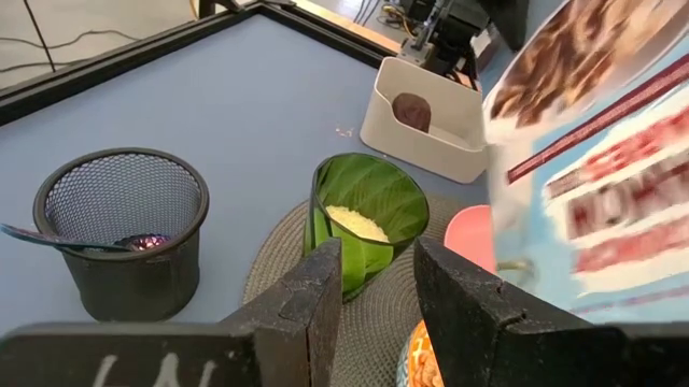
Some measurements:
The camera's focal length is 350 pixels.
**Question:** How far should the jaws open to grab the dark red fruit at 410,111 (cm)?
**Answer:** 5.7

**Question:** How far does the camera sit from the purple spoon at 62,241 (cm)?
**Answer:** 17.2

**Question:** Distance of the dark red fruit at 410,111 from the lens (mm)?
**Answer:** 482

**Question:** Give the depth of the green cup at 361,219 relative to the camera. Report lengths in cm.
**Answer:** 31.4

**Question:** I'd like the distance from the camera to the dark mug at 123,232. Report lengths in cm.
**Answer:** 25.6

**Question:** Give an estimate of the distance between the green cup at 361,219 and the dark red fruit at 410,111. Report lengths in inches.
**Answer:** 9.1

